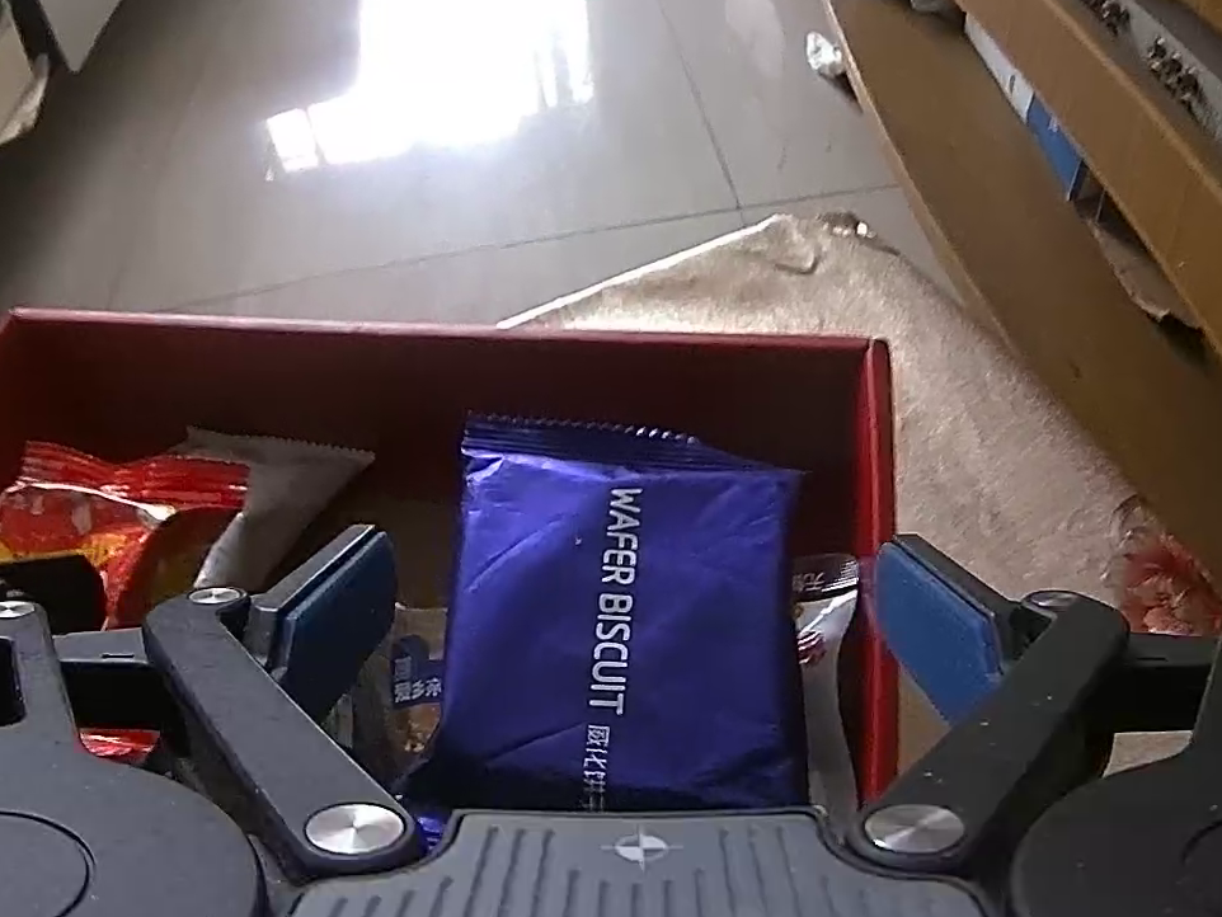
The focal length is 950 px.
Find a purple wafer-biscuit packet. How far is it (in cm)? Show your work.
Location: (630, 602)
Opposite edges: (447, 615), (789, 615)
Size in the image = 789 - 447 = 342 px
Real size ≈ 6.8 cm
Distance from the camera = focal length × real size / size in the image = 950 × 6.8 / 342 = 18.9 cm
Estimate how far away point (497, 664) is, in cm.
17.2
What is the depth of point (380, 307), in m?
0.763
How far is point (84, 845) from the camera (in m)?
0.050
